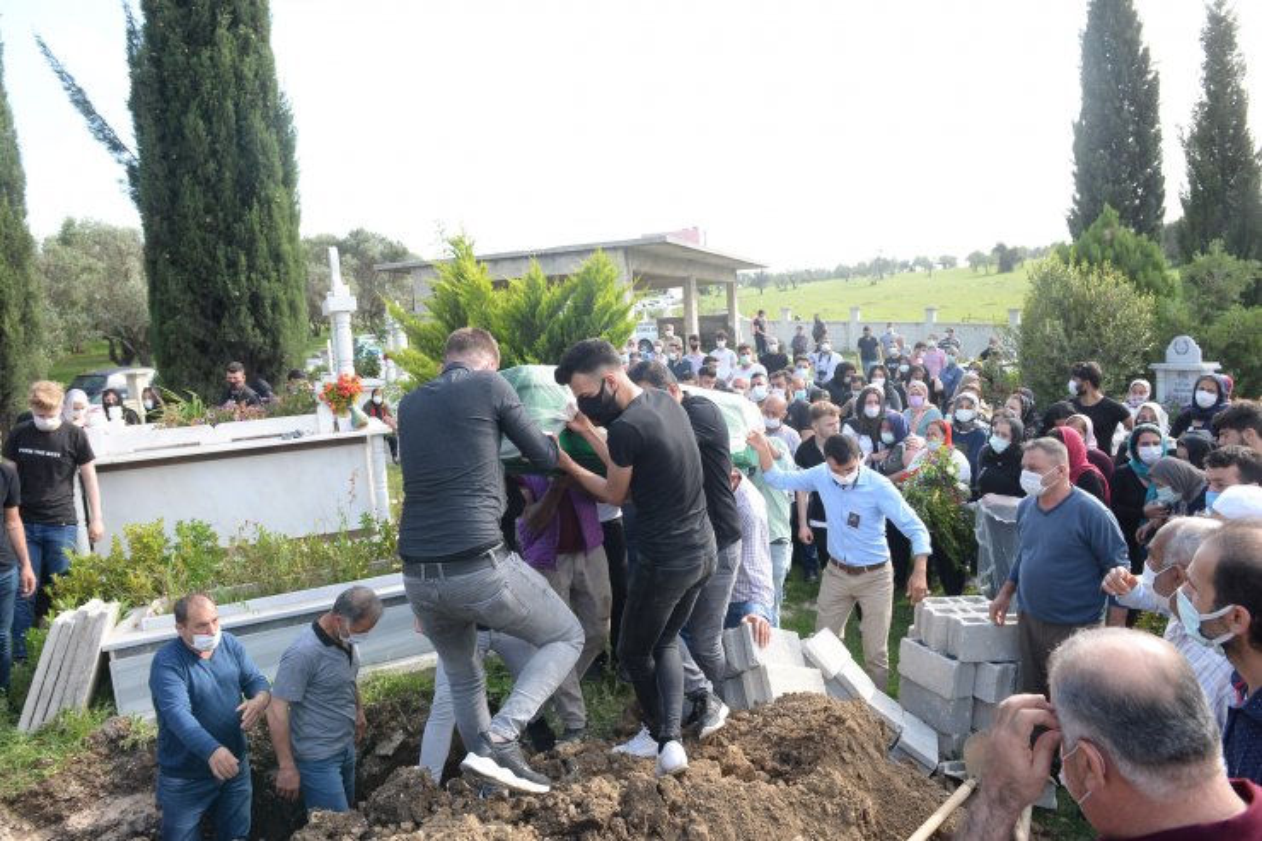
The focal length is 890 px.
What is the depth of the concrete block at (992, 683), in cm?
488.3
